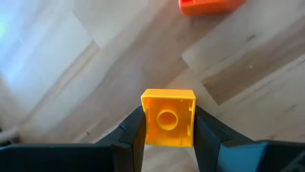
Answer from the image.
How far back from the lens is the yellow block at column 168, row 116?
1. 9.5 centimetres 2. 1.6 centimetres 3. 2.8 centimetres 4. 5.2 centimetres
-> 1. 9.5 centimetres
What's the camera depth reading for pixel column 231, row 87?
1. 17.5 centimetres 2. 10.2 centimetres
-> 2. 10.2 centimetres
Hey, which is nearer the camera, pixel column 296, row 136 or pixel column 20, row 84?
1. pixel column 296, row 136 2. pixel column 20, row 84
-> 1. pixel column 296, row 136
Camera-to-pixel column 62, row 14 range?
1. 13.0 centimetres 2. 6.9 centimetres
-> 1. 13.0 centimetres
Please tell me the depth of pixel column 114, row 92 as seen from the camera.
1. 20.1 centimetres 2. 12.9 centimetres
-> 2. 12.9 centimetres
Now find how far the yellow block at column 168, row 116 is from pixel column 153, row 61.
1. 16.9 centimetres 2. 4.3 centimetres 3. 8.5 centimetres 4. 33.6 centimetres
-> 2. 4.3 centimetres
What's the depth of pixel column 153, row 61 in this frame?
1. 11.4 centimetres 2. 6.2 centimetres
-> 1. 11.4 centimetres
